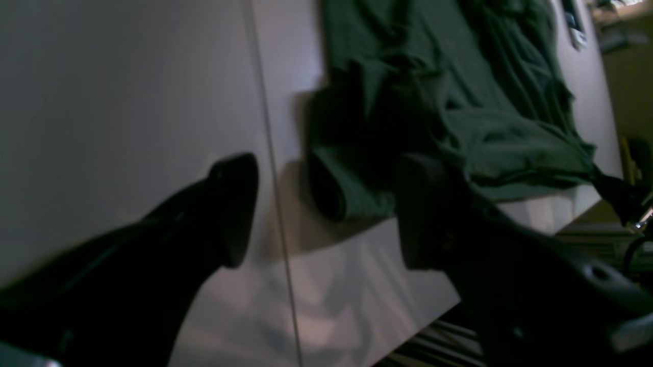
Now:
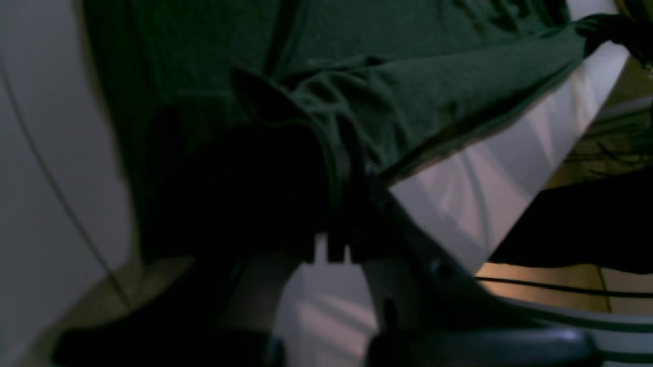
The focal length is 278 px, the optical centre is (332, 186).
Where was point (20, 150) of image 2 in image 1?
[243, 48]
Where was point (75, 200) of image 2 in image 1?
[261, 94]
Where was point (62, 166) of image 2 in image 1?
[261, 70]
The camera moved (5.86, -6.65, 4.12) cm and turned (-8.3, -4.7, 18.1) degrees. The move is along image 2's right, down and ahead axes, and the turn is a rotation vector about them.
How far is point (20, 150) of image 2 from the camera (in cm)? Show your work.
Same point in image 1: (243, 48)
Lens distortion: too large to triangulate
Depth by eye ≈ 10.4 cm
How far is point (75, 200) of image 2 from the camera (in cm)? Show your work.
Same point in image 1: (261, 94)
Lens distortion: small
With the camera's turn undone = (261, 94) rotated by (8.3, 4.7, -18.1) degrees = (249, 75)
Disparity in x = 249 − 75 = 174 px
Pixels from centre = 249 − 332 = -83 px
Depth = (focal length × move right − pixels from centre × move ahead) / disparity = (278 × 5.86 − (-83) × 4.12) / 174 = (1629.08 − (-341.96)) / 174 = 1971.04 / 174 = 11.3 cm
